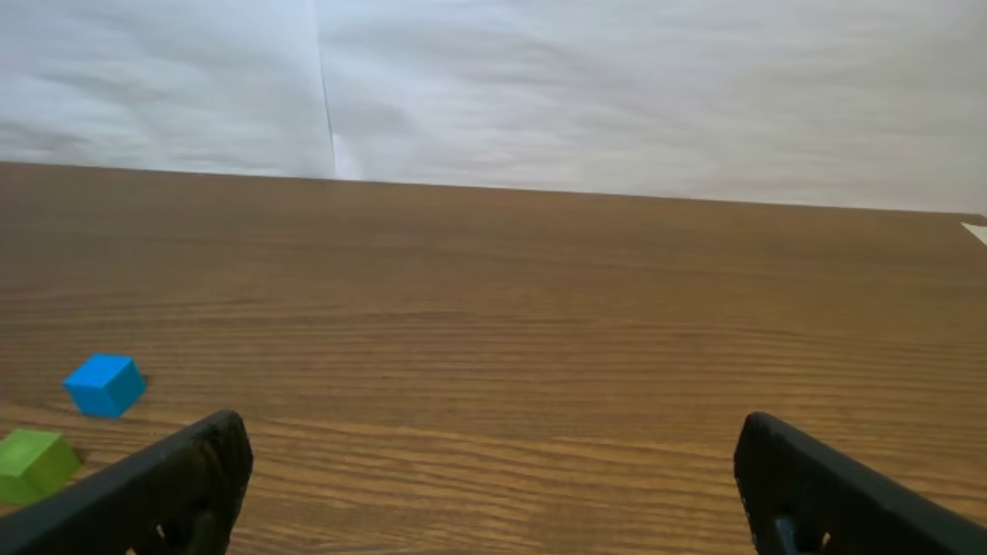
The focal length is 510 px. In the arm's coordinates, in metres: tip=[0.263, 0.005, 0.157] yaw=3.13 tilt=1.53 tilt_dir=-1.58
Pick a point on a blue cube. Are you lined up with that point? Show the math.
Blue cube: pixel (105, 384)
Going straight down, the gripper lands: below the picture
Error right in the picture ≈ -0.234 m
Error up in the picture ≈ 0.153 m
Picture right, in the arm's axes = (cos(yaw), sin(yaw)) = (cos(3.13), sin(3.13)) = (-1.000, 0.012)
Picture up, in the arm's axes = (-sin(yaw), cos(yaw)) = (-0.012, -1.000)
Move = error right · picture right + error up · picture up = -0.234 · (-1.000, 0.012) + 0.153 · (-0.012, -1.000) = (0.232, -0.156) m
Target = tip + move = (0.263, 0.005) + (0.232, -0.156) = (0.495, -0.151) m
Distance to move = √(0.232² + (-0.156)²) = 0.280 m
Lined up (within 0.02 m)? 0.280 ≥ 0.02, so no
